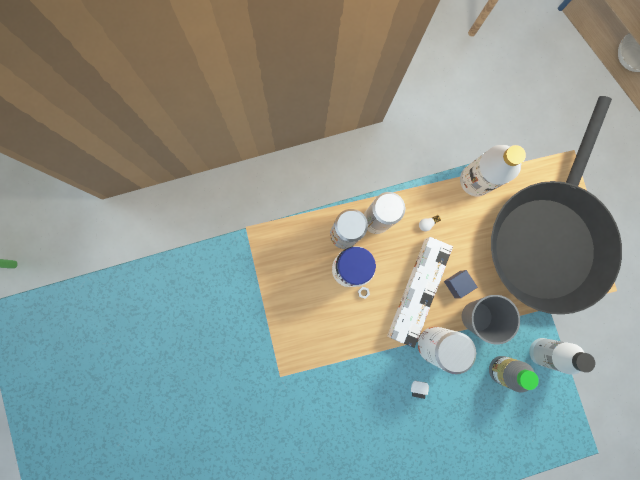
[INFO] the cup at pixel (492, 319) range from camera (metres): 0.875
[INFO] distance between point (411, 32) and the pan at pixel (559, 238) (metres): 0.564
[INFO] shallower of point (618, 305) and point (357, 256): point (357, 256)
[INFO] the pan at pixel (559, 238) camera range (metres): 0.900
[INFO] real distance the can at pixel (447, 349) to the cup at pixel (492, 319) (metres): 0.170
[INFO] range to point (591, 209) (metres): 0.885
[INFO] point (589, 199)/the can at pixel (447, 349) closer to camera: can at pixel (447, 349)
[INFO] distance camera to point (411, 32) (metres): 1.094
